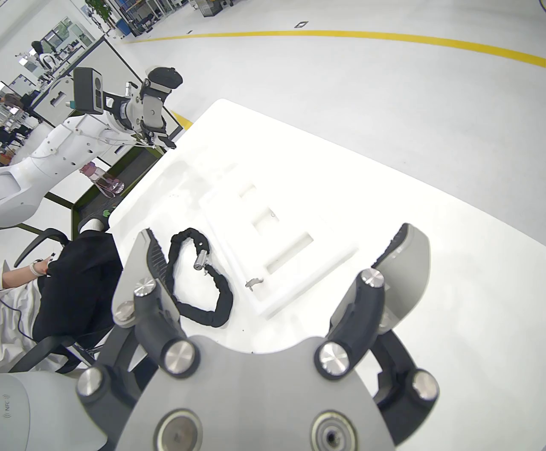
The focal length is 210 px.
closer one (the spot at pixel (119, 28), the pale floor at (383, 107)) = The pale floor at (383, 107).
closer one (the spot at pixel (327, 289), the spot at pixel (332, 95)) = The spot at pixel (327, 289).
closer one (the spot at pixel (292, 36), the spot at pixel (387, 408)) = The spot at pixel (387, 408).
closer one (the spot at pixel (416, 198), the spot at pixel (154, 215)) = The spot at pixel (416, 198).
